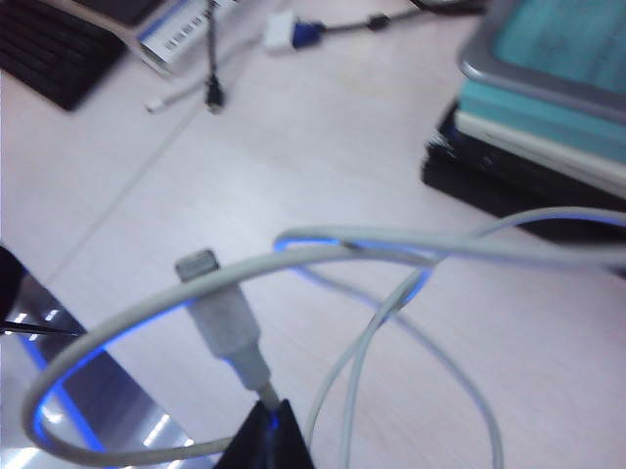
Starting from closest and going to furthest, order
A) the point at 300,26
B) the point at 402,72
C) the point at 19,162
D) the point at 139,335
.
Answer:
the point at 139,335
the point at 402,72
the point at 300,26
the point at 19,162

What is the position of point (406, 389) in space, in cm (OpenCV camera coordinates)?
(7.2, 12.9, 36.7)

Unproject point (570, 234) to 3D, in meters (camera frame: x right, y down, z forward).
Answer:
(0.205, 0.002, 0.364)

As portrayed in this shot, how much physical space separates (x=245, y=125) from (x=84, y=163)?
240 mm

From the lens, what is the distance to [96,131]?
0.634 metres

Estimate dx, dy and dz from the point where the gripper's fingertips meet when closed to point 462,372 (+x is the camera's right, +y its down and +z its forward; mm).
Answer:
(123, 74, 261)

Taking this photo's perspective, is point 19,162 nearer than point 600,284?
No

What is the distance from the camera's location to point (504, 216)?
399 mm

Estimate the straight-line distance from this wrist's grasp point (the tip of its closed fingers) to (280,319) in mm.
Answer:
336

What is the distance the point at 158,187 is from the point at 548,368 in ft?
1.497

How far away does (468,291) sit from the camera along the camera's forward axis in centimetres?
38.7

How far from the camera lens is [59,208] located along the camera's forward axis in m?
0.586

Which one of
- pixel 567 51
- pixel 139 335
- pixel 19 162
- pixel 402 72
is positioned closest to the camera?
pixel 567 51

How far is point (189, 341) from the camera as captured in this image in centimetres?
44.4

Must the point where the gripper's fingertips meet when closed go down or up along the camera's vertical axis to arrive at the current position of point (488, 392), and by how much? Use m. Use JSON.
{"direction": "down", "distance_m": 0.087}

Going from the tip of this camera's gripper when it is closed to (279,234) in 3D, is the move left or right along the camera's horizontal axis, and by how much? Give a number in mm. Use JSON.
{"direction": "left", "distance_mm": 32}

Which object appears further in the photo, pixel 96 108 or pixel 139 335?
pixel 96 108

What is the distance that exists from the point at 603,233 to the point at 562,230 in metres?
0.029

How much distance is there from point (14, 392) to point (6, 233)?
22.6cm

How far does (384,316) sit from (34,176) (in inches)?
21.24

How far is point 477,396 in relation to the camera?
346 mm

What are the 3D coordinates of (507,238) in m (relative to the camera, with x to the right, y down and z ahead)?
(0.167, 0.005, 0.396)

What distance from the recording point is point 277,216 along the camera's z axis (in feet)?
1.576

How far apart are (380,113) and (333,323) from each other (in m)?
0.242

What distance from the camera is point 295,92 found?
1.813ft

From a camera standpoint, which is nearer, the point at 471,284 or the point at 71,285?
the point at 471,284

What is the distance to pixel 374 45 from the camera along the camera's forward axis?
21.54 inches
